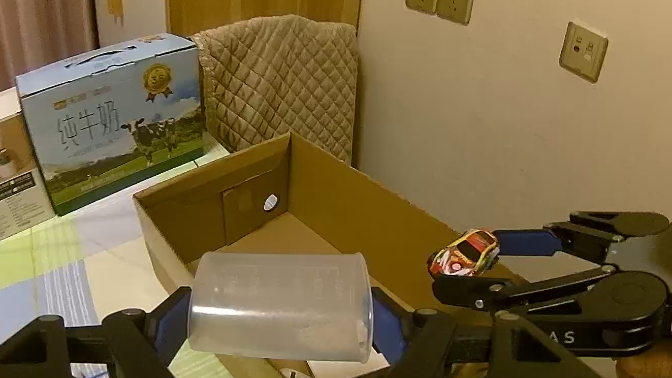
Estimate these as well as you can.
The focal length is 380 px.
the translucent plastic cup at 254,305 estimated length (inches): 2.6
